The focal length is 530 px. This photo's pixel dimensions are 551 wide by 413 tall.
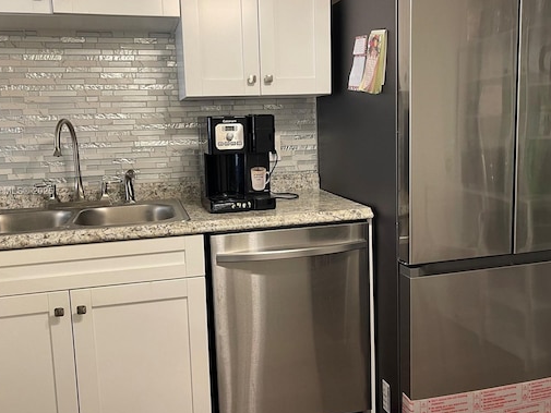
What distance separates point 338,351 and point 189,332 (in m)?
0.59

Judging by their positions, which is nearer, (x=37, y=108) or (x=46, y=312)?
(x=46, y=312)

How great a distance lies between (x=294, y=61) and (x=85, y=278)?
115cm

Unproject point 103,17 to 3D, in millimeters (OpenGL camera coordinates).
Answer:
(-656, 718, -1963)

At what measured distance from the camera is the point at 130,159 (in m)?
2.32

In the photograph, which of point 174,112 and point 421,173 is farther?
point 174,112

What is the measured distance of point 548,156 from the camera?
1910mm

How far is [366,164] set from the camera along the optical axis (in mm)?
2052

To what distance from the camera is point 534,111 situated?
6.12 feet

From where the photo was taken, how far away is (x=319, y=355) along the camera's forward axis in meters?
2.02

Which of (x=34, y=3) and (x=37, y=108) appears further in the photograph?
(x=37, y=108)

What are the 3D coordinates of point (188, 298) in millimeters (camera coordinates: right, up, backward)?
(-309, -323, -1857)

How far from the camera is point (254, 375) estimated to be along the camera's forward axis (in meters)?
1.96

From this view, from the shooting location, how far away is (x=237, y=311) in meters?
1.90

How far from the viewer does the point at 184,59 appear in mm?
1989

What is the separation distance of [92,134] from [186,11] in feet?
2.27

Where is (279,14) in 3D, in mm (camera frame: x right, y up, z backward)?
(17, 763, -2066)

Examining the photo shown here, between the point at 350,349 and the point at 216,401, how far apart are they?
1.80 feet

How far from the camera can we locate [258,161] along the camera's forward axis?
2088 millimetres

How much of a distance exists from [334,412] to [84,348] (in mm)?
985

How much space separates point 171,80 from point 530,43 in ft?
4.69
